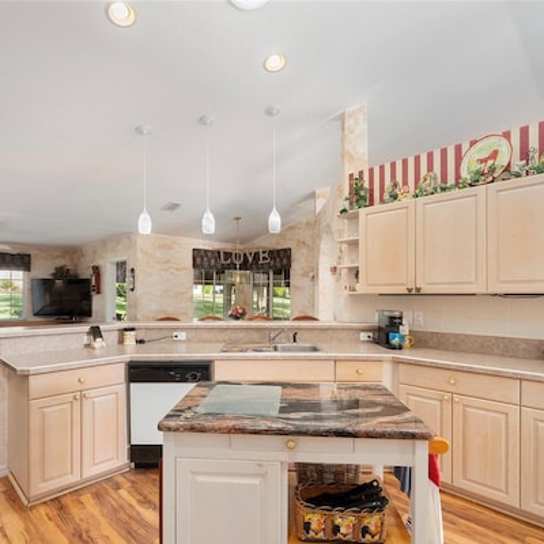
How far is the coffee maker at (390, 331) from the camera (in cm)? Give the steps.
Edges: (389, 310), (389, 348)
True size ≈ 31.3 cm
Size in pixels = 348 - 310 = 38 px
Focal length ≈ 350 px
Depth = focal length · true size / size in pixels = 350 · 31.3 / 38 = 288.3 cm
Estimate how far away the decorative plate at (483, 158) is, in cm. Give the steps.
Edges: (463, 156), (511, 156)
True size ≈ 34.6 cm
Size in pixels = 511 - 463 = 48 px
Depth = focal length · true size / size in pixels = 350 · 34.6 / 48 = 252.3 cm
